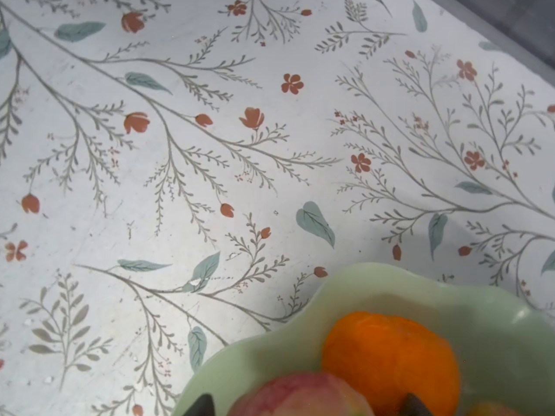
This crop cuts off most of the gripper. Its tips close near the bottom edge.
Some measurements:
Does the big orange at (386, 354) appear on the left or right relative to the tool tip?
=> right
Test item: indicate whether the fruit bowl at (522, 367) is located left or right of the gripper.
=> right
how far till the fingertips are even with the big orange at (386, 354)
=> around 1.5 centimeters
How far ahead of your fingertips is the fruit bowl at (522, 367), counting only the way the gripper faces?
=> around 3.8 centimeters
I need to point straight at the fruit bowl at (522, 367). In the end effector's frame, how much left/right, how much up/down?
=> right: 10.4 centimeters, down: 2.6 centimeters
